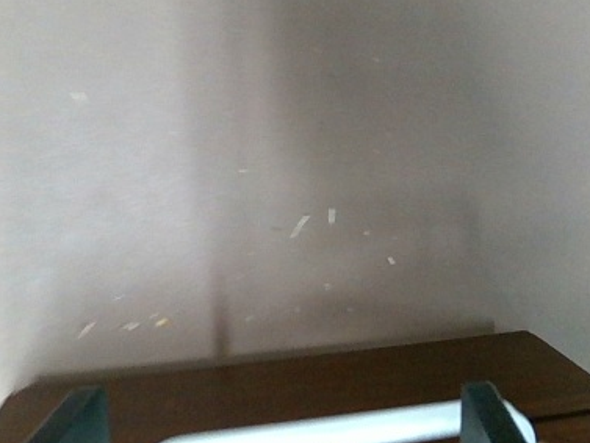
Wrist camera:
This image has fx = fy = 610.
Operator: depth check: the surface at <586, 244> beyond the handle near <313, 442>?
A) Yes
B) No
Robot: A)
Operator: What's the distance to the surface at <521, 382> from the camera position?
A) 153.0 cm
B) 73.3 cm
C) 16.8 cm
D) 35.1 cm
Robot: D)
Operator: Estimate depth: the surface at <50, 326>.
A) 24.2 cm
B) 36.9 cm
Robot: B)
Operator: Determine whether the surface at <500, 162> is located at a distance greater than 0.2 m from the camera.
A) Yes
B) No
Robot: A)
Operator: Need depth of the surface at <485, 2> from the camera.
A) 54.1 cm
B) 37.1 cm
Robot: B)
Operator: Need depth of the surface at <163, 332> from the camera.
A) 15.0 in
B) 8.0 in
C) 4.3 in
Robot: A)
